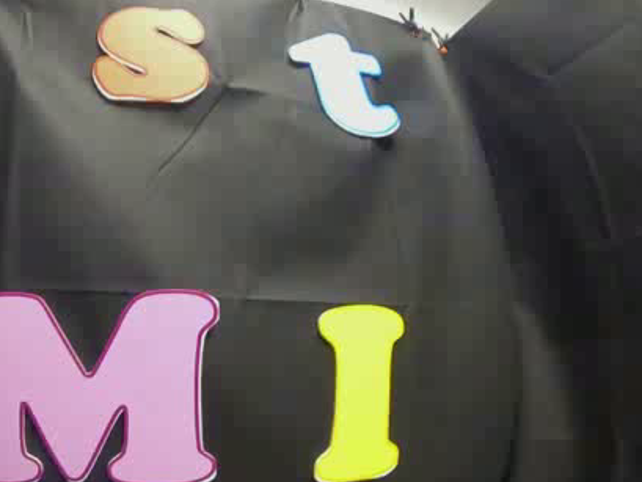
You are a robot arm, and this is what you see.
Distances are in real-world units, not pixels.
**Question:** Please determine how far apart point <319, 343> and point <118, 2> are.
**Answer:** around 83.3 centimeters

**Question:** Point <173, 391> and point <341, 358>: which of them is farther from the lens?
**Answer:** point <341, 358>

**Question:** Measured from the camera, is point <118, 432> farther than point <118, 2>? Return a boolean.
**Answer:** false

